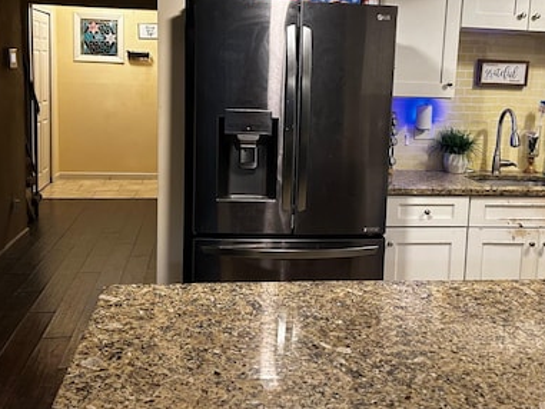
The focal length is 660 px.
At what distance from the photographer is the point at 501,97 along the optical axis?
158 inches

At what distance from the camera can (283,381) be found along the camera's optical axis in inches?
49.8

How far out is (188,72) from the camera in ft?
10.6

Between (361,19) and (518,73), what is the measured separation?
1.53 m

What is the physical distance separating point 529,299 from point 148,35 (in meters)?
6.91

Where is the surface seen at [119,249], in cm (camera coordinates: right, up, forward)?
(-123, -36, 542)

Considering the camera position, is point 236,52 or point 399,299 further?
point 236,52

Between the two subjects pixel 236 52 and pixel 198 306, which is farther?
pixel 236 52

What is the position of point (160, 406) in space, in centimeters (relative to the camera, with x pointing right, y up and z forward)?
(-19, -35, 117)

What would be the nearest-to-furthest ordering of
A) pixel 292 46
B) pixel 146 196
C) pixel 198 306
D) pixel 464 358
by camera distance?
pixel 464 358, pixel 198 306, pixel 292 46, pixel 146 196

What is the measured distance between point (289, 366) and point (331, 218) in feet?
5.99

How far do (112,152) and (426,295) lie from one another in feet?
22.4

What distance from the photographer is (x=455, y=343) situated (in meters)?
1.44

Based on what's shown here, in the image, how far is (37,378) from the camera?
10.6 feet

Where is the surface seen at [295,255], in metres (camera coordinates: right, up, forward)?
(0.11, -0.24, 3.10)

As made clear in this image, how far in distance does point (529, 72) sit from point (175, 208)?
234 cm

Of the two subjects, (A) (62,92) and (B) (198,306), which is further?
(A) (62,92)

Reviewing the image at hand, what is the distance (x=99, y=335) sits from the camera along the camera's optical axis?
1469 millimetres

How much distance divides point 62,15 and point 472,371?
24.6 feet

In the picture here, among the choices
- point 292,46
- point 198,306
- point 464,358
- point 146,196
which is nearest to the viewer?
point 464,358

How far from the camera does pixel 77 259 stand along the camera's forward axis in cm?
511

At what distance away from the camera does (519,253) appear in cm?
358

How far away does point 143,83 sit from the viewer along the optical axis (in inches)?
313
